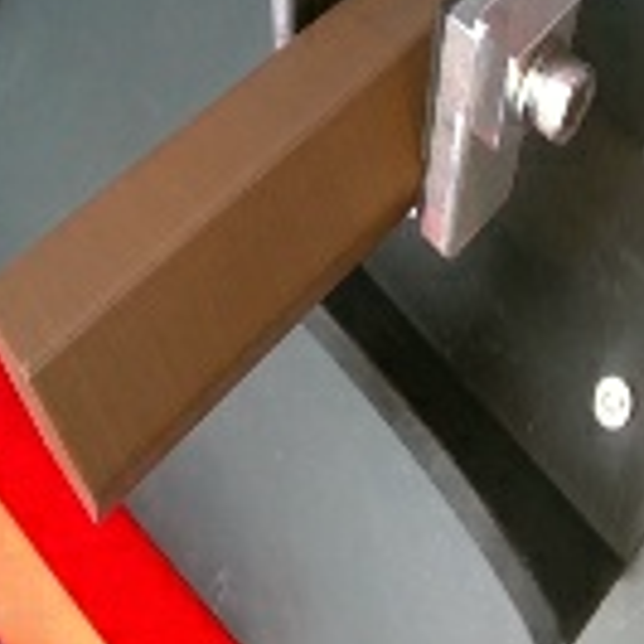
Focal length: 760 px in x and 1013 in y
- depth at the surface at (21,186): 34.7cm
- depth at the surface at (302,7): 14.6cm
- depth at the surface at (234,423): 28.1cm
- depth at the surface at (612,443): 20.6cm
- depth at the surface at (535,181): 22.0cm
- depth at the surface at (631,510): 20.4cm
